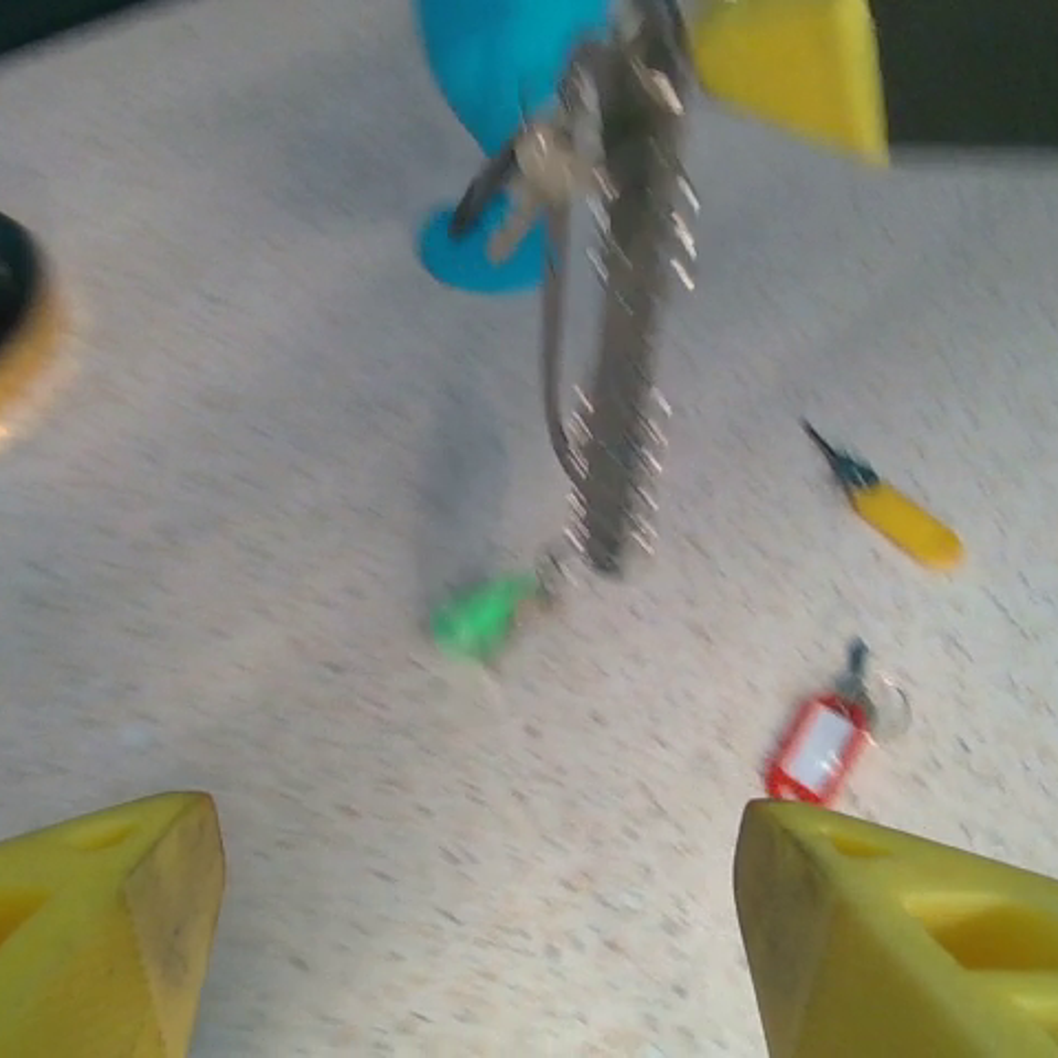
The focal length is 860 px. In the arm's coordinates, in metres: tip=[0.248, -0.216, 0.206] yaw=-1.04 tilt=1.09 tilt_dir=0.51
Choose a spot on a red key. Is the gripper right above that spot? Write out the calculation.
Red key: at (818, 746)
Going straight down, the gripper lands at: (444, 1025)
Offset right in the picture ≈ 0.129 m
Offset up in the picture ≈ 0.087 m
Picture right, in the arm's axes = (cos(yaw), sin(yaw)) = (cos(-1.04), sin(-1.04)) = (0.506, -0.862)
Picture up, in the arm's axes = (-sin(yaw), cos(yaw)) = (0.862, 0.506)
Move = offset right * picture right + offset up * picture up = 0.129 * (0.506, -0.862) + 0.087 * (0.862, 0.506) = (0.140, -0.067) m
Goal = tip + move = (0.248, -0.216) + (0.140, -0.067) = (0.388, -0.283) m
Length of the move = sqrt(0.140^2 + (-0.067)^2) = 0.155 m
Lined up (within 0.02 m)? 0.155 >= 0.02, so no
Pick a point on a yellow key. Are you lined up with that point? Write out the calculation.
Yellow key: at (902, 519)
Going straight down, the gripper lands at: (444, 1025)
Offset right in the picture ≈ 0.183 m
Offset up in the picture ≈ 0.184 m
Picture right, in the arm's axes = (cos(yaw), sin(yaw)) = (cos(-1.04), sin(-1.04)) = (0.506, -0.862)
Picture up, in the arm's axes = (-sin(yaw), cos(yaw)) = (0.862, 0.506)
Move = offset right * picture right + offset up * picture up = 0.183 * (0.506, -0.862) + 0.184 * (0.862, 0.506) = (0.251, -0.065) m
Goal = tip + move = (0.248, -0.216) + (0.251, -0.065) = (0.499, -0.281) m
Length of the move = sqrt(0.251^2 + (-0.065)^2) = 0.259 m
Lined up (within 0.02 m)? 0.259 >= 0.02, so no
